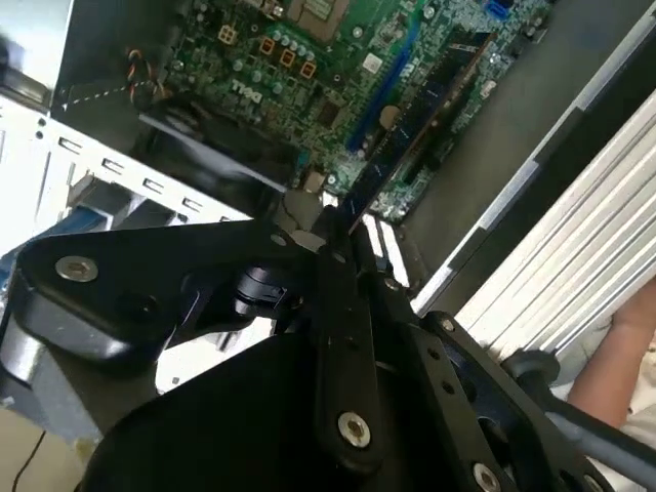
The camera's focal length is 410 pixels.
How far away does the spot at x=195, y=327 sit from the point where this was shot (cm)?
9.3 centimetres from the camera.

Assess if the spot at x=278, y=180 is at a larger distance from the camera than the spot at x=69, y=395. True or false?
True.

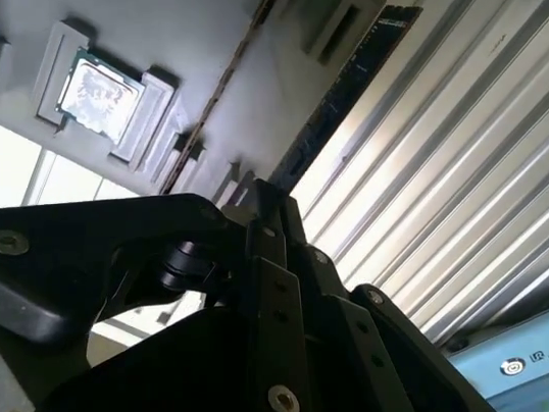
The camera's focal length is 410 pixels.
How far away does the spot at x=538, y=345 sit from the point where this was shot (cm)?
28.6 centimetres from the camera.

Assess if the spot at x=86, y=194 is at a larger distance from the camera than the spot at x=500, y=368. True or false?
False.

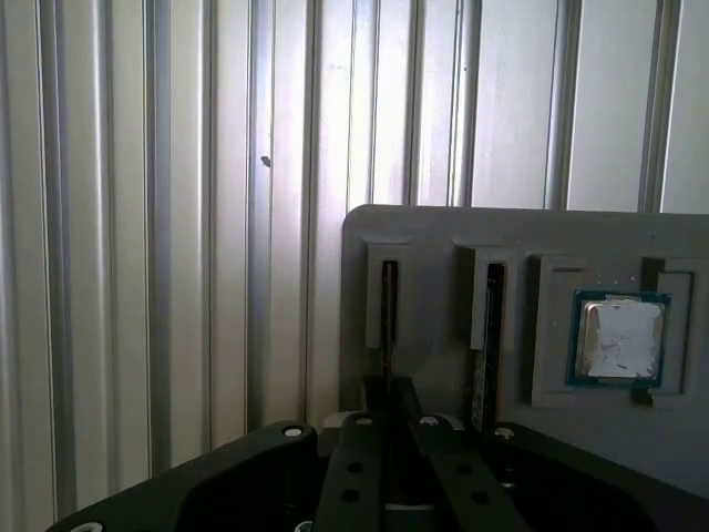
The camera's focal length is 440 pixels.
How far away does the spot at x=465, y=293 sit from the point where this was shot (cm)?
16.3 centimetres from the camera.

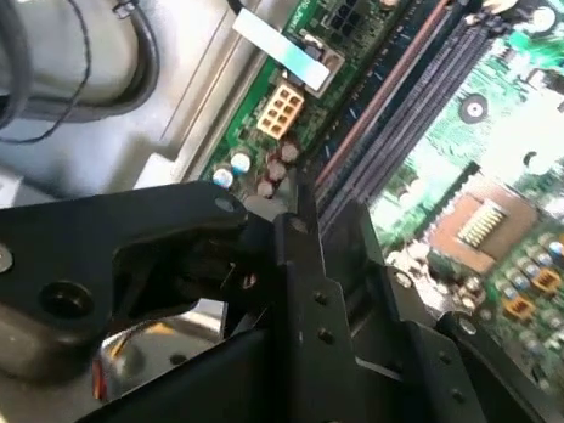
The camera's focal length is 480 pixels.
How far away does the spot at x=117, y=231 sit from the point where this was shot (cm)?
8.5 centimetres from the camera.

